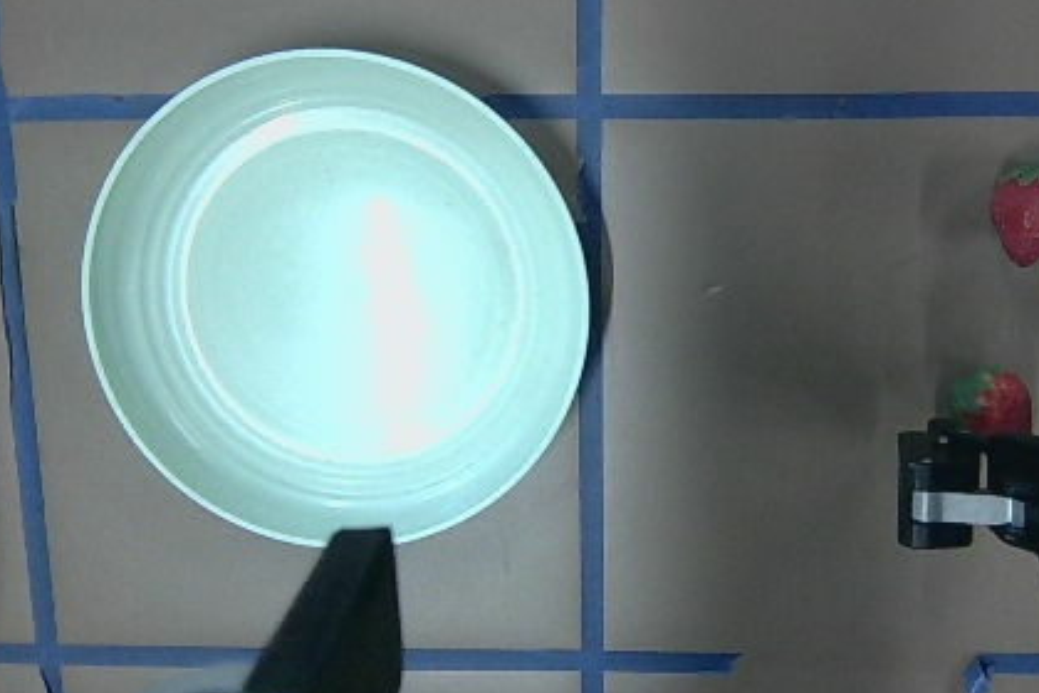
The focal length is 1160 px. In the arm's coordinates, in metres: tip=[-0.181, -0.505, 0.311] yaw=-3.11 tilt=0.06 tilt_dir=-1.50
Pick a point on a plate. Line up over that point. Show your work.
Plate: pixel (337, 283)
Where the gripper would land: (707, 264)
Offset right in the picture ≈ -0.149 m
Offset up in the picture ≈ -0.004 m
Picture right, in the arm's axes = (cos(yaw), sin(yaw)) = (cos(-3.11), sin(-3.11)) = (-1.000, -0.032)
Picture up, in the arm's axes = (-sin(yaw), cos(yaw)) = (0.032, -1.000)
Move = offset right × picture right + offset up × picture up = -0.149 × (-1.000, -0.032) + (-0.004) × (0.032, -1.000) = (0.149, 0.009) m
Goal = tip + move = (-0.181, -0.505) + (0.149, 0.009) = (-0.032, -0.496) m
Length of the move = √(0.149² + 0.009²) = 0.149 m
Lined up already (within 0.02 m)? 0.149 ≥ 0.02, so no
